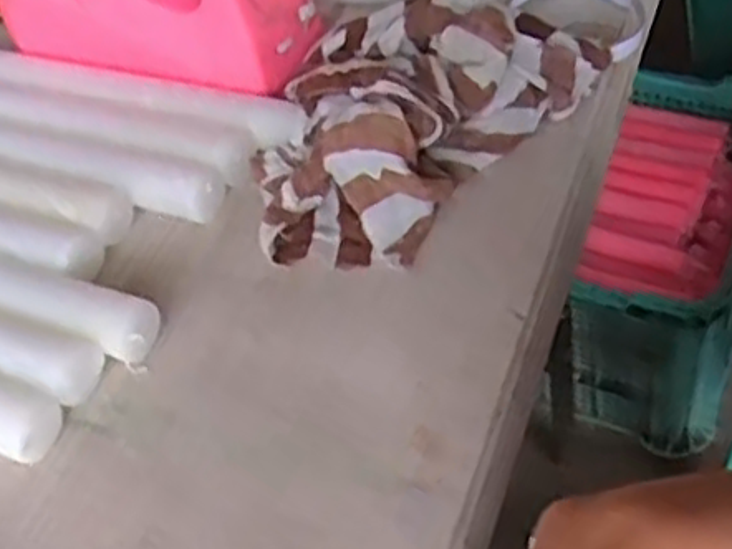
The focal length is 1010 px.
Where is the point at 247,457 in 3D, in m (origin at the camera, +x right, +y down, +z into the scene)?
(-0.050, 0.077, 0.433)

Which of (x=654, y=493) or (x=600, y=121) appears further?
(x=600, y=121)

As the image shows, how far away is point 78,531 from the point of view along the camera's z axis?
1.374ft

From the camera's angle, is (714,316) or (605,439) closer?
(714,316)

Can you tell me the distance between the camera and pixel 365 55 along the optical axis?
55.4 cm

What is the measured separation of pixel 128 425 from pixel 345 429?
9.7cm

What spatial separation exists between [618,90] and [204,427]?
0.300 metres

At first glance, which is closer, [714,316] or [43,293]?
[43,293]

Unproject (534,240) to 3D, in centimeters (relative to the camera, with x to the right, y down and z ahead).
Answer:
(8.1, -1.6, 48.7)

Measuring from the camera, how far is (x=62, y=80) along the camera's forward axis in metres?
0.595

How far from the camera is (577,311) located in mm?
1051

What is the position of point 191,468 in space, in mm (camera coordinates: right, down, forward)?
(-74, 82, 432)

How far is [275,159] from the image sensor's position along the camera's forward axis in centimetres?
52.4

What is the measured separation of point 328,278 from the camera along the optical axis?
0.484 metres

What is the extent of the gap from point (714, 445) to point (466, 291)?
847 mm

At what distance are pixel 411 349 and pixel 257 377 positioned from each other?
0.070 metres

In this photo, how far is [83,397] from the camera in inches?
17.84

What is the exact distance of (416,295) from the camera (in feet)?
1.543

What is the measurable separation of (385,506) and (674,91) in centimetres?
92.4

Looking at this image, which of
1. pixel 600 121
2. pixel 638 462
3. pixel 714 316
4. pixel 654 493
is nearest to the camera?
pixel 654 493

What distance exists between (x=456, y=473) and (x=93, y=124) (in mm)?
292

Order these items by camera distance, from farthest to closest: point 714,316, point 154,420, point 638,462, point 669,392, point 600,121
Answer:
point 638,462 > point 669,392 > point 714,316 > point 600,121 > point 154,420

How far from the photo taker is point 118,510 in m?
0.423
